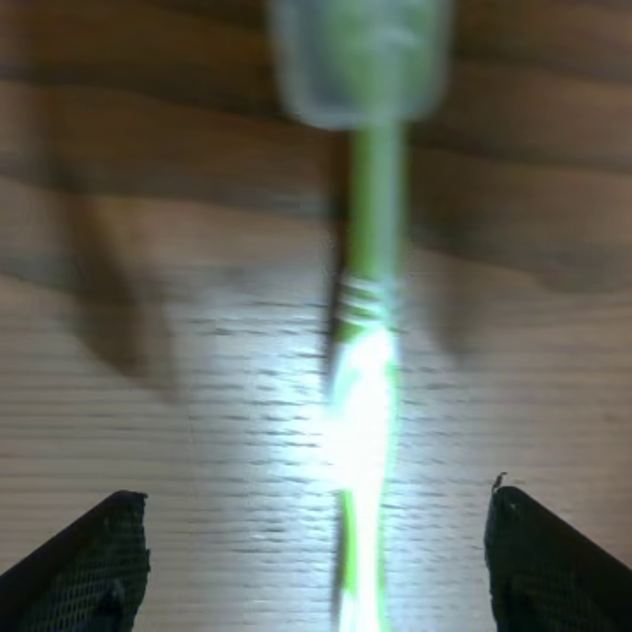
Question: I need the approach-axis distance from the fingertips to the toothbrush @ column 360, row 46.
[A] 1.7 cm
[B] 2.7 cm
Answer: B

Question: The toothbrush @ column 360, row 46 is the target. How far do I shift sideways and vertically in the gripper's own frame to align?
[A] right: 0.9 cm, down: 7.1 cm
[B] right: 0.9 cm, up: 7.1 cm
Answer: B

